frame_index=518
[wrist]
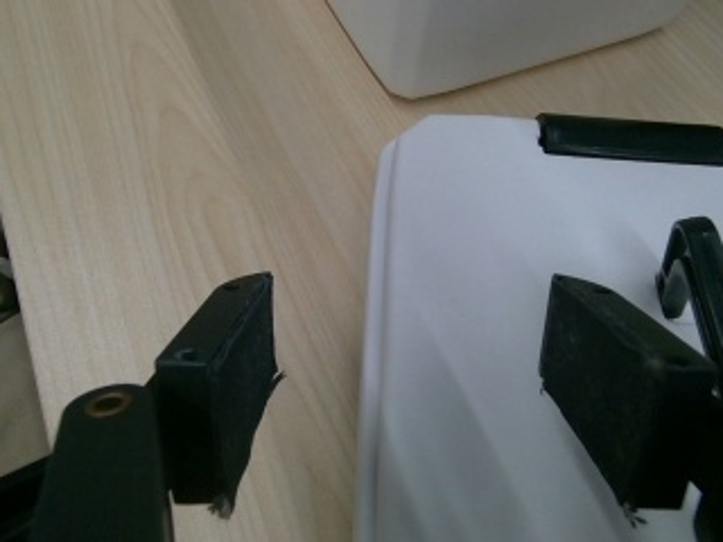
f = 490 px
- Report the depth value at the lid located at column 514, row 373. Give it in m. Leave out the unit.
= 0.135
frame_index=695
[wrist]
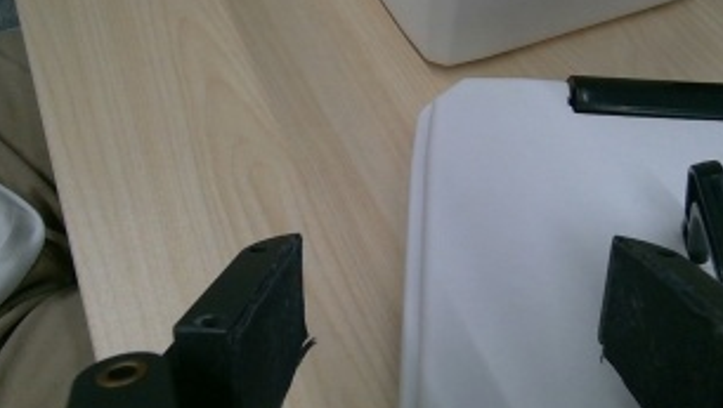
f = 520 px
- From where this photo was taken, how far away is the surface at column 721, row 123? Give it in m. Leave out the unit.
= 0.175
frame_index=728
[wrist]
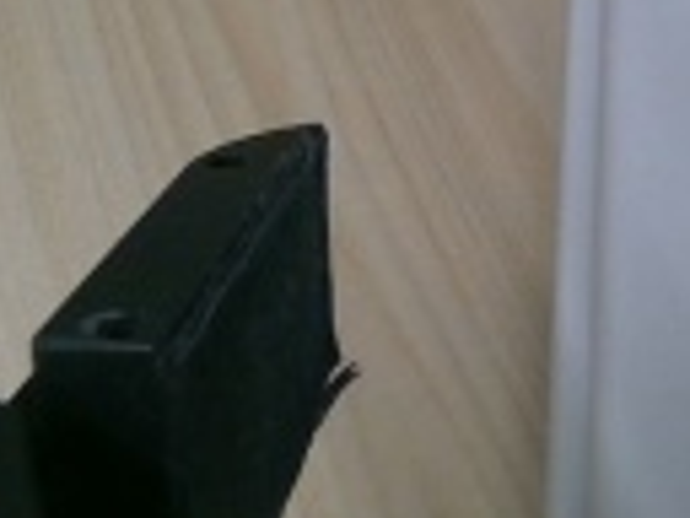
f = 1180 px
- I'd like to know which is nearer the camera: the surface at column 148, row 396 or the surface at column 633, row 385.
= surface at column 148, row 396
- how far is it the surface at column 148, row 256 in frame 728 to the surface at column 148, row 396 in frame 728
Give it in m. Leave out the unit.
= 0.014
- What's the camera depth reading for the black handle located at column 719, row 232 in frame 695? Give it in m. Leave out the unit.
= 0.113
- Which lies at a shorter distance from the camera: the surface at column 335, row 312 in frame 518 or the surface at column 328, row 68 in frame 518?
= surface at column 335, row 312 in frame 518
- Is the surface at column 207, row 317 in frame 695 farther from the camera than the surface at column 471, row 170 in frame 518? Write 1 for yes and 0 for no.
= 0
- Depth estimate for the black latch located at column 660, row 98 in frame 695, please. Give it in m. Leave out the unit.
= 0.179
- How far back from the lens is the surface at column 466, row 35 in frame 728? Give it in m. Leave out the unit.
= 0.193
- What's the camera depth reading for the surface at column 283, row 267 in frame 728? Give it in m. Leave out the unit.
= 0.092
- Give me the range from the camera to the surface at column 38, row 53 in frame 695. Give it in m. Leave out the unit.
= 0.243
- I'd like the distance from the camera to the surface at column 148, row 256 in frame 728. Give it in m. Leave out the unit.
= 0.084
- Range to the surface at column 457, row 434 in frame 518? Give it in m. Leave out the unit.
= 0.127
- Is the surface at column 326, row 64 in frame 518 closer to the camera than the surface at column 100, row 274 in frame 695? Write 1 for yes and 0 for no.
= 0
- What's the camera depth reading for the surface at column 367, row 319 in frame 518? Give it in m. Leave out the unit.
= 0.151
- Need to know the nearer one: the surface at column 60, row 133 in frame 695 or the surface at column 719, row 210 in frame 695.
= surface at column 719, row 210 in frame 695
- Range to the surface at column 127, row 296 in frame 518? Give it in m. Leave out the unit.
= 0.167
